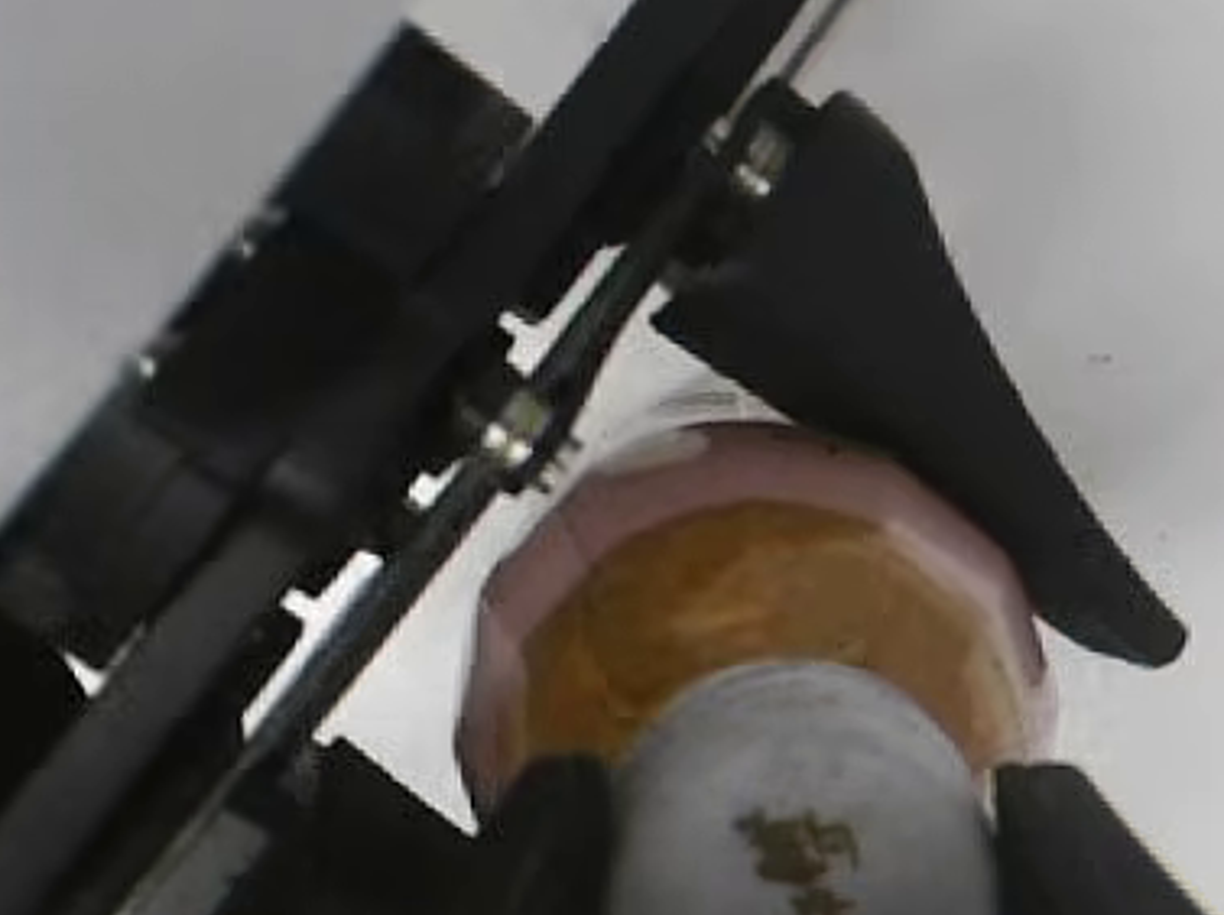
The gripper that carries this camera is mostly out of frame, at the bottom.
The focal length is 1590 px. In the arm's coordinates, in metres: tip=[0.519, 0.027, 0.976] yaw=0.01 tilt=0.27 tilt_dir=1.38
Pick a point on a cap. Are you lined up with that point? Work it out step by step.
Cap: at (800, 880)
Going straight down, the gripper lands at: (807, 887)
Gap right in the picture ≈ -0.002 m
Gap up in the picture ≈ 0.006 m
Picture right, in the arm's axes = (cos(yaw), sin(yaw)) = (cos(0.01), sin(0.01)) = (1.000, 0.010)
Picture up, in the arm's axes = (-sin(yaw), cos(yaw)) = (-0.010, 1.000)
Move = gap right · picture right + gap up · picture up = -0.002 · (1.000, 0.010) + 0.006 · (-0.010, 1.000) = (-0.002, 0.006) m
Target = tip + move = (0.519, 0.027) + (-0.002, 0.006) = (0.517, 0.033) m
Distance to move = √((-0.002)² + 0.006²) = 0.006 m
Lined up (within 0.02 m)? 0.006 < 0.02, so yes
